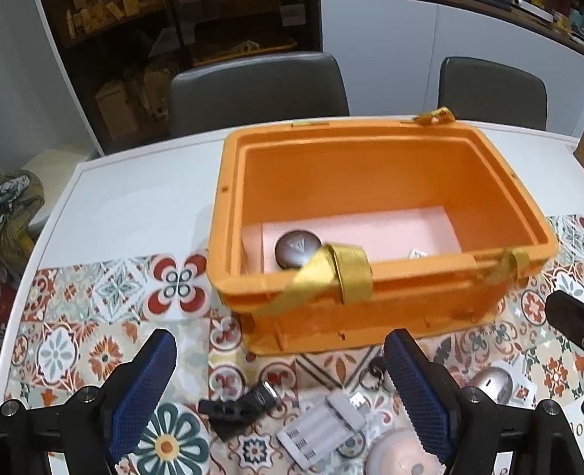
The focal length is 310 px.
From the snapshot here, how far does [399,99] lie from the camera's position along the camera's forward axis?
95.3cm

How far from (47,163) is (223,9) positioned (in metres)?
1.084

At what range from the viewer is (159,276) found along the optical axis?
0.371 meters

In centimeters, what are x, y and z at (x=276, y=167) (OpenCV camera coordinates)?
(-1.6, -7.7, 32.9)

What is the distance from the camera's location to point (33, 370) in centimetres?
27.9

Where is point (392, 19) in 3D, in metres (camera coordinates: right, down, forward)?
(0.312, -0.668, 0.724)

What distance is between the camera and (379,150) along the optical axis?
0.318 m

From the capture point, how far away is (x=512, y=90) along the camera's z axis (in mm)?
550

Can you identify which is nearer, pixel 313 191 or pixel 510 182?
pixel 510 182

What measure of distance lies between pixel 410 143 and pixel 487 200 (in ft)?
0.351

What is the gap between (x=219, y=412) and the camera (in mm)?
223

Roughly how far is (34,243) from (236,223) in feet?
3.829

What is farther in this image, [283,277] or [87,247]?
[87,247]

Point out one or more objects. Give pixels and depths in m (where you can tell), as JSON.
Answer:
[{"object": "dark oval case", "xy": [297, 248], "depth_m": 0.337}, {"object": "orange bin", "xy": [383, 306]}, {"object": "black car key", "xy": [242, 408], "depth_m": 0.231}, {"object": "white battery holder", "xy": [326, 431], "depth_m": 0.242}]

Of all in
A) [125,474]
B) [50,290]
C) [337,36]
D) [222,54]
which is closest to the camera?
[125,474]

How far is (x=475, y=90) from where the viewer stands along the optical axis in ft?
1.817

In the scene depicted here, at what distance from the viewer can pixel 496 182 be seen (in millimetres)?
263

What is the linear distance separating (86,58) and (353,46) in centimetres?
93.9
